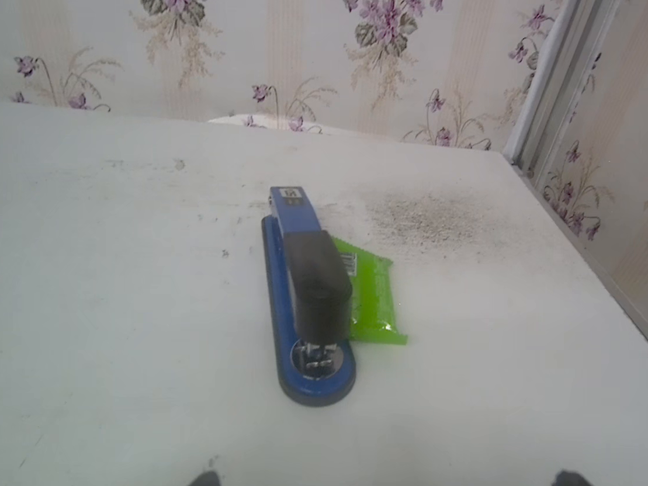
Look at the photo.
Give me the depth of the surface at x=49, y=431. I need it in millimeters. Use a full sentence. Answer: Seen from the camera, the surface at x=49, y=431 lies at a depth of 191 millimeters.
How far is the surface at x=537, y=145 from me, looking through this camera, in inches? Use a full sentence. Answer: The distance between the lens and the surface at x=537, y=145 is 19.3 inches.
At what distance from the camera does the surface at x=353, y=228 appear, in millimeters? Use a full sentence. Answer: The surface at x=353, y=228 lies at roughly 326 millimeters from the camera.
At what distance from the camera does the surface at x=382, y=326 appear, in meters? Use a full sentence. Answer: The surface at x=382, y=326 appears at a camera distance of 0.226 meters.
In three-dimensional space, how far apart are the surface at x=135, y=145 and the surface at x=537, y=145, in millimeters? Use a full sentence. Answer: Going straight from the surface at x=135, y=145 to the surface at x=537, y=145 covers 462 millimeters.
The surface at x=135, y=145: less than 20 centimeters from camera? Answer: no
